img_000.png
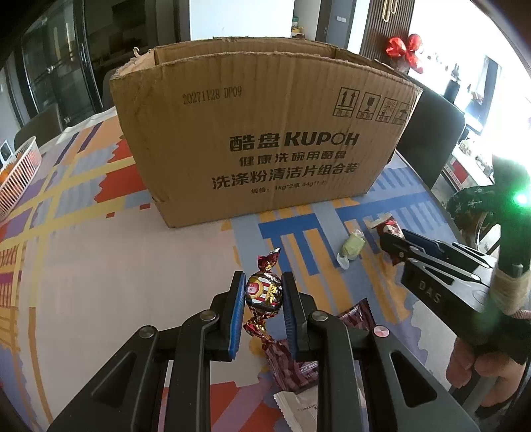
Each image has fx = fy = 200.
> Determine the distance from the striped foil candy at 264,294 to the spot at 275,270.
2.7 inches
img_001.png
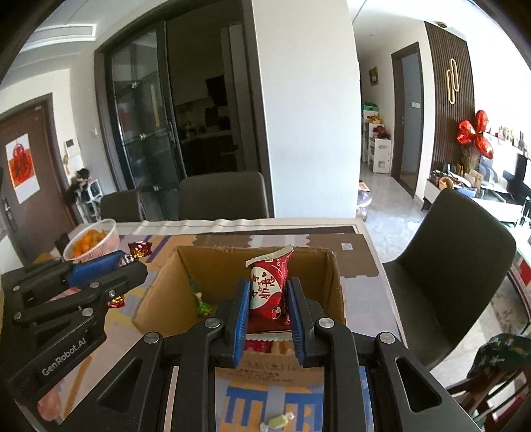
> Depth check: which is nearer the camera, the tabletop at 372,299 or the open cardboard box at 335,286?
The open cardboard box
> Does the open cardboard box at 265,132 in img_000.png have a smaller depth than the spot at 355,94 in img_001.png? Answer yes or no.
Yes
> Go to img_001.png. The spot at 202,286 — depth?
13.1 inches
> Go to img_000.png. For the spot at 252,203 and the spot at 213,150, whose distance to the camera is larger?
The spot at 252,203
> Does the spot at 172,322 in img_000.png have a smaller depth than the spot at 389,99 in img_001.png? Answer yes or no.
Yes
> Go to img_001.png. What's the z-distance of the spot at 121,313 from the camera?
13.9 inches
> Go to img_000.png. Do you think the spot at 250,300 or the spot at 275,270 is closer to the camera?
The spot at 250,300
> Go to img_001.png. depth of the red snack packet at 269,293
4.2 inches
